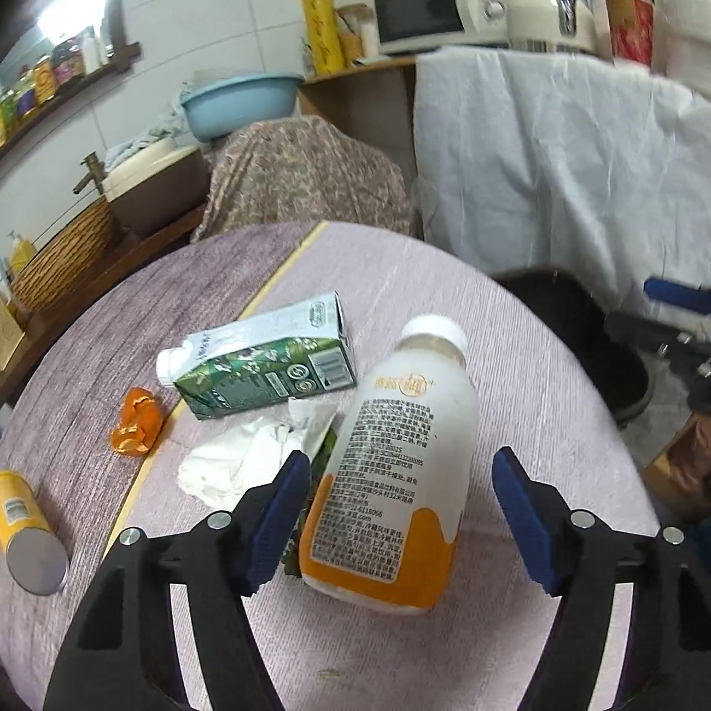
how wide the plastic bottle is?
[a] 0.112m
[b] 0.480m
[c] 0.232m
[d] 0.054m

d

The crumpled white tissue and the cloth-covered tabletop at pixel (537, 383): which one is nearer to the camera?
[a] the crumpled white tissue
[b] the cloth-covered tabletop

a

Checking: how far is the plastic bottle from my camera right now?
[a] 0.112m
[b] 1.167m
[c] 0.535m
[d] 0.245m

a

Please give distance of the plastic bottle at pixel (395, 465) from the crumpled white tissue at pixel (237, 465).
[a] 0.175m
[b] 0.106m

b

